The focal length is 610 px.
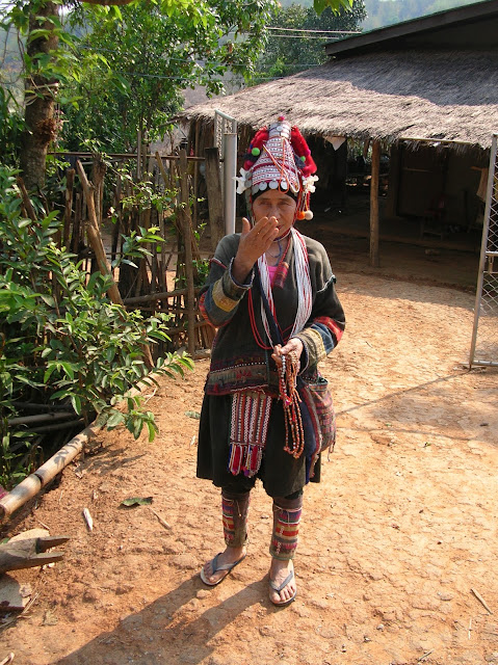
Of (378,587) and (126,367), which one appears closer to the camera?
(378,587)

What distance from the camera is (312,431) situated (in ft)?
7.29

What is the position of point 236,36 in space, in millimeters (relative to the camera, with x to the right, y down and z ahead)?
(-238, -5642, 11656)

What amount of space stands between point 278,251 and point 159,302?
280 cm

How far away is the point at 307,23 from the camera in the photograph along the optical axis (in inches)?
855

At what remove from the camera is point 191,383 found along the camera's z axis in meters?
4.60

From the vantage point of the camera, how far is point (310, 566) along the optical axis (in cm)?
268

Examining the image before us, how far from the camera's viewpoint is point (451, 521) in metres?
3.06

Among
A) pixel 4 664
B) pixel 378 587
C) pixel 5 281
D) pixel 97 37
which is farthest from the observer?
pixel 97 37

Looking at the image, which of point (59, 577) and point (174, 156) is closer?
point (59, 577)

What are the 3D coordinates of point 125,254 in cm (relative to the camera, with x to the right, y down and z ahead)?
(-78, -49, 384)

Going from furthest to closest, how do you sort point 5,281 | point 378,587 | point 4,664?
point 5,281 → point 378,587 → point 4,664

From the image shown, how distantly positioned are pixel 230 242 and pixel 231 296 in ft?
1.01

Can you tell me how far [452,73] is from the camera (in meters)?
10.6

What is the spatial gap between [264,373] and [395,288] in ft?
21.0

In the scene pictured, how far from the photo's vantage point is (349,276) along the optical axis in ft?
29.2

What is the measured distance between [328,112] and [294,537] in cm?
854

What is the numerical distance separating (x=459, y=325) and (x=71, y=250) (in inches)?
169

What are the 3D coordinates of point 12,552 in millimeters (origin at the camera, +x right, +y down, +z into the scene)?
(-976, 909, 2527)

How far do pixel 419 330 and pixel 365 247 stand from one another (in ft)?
16.5

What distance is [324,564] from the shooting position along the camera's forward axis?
2.69m

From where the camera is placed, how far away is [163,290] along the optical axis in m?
4.84
